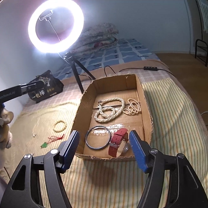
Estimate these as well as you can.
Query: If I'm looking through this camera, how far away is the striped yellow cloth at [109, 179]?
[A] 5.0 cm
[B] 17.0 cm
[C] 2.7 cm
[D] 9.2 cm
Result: B
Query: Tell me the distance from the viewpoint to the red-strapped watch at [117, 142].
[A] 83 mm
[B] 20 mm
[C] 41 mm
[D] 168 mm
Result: D
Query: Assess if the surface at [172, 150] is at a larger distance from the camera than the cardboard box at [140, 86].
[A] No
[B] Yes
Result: A
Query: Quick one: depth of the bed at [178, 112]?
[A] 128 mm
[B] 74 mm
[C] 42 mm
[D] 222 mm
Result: D
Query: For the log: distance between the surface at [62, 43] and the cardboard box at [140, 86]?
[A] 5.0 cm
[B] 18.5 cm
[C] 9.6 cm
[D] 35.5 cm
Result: D
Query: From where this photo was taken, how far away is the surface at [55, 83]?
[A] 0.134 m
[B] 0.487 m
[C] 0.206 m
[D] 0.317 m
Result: B
